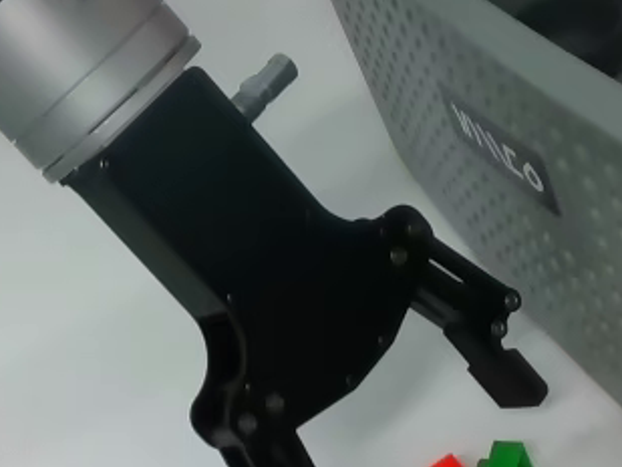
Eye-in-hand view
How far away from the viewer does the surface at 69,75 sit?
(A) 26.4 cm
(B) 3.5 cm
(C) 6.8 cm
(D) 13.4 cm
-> A
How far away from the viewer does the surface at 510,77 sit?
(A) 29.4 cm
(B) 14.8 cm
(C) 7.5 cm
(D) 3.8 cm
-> A
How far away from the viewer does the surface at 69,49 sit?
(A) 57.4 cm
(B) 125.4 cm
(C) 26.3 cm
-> C
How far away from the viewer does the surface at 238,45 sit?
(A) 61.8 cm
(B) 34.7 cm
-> A
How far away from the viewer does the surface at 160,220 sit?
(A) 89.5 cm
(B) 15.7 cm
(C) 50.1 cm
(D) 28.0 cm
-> D
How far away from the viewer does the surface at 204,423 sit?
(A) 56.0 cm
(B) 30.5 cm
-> B
